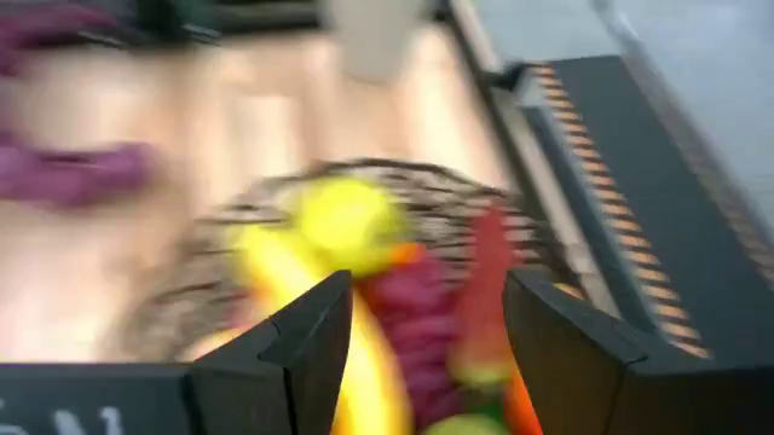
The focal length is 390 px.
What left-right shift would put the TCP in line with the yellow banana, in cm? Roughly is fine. left 7 cm
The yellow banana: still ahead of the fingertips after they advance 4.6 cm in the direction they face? yes
